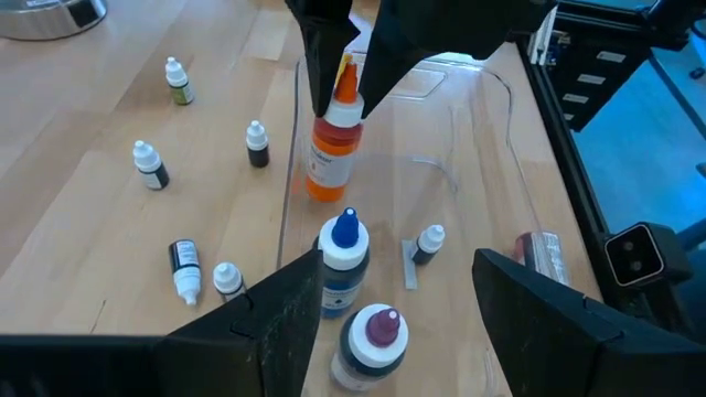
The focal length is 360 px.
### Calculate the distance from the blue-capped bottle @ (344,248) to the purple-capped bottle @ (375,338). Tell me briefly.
Best guess: 4.9 cm.

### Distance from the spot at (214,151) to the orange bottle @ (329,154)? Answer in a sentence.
The distance is about 14.4 cm.

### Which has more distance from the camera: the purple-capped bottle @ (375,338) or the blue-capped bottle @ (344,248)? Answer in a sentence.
That would be the blue-capped bottle.

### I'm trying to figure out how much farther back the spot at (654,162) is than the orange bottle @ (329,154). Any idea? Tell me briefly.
149.9 cm, approximately.

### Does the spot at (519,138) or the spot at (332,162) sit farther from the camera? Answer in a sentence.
The farther one is the spot at (519,138).

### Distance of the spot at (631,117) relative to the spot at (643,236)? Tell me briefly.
Roughly 215.6 cm in a straight line.

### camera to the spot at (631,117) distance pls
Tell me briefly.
Somewhere near 194.7 cm.

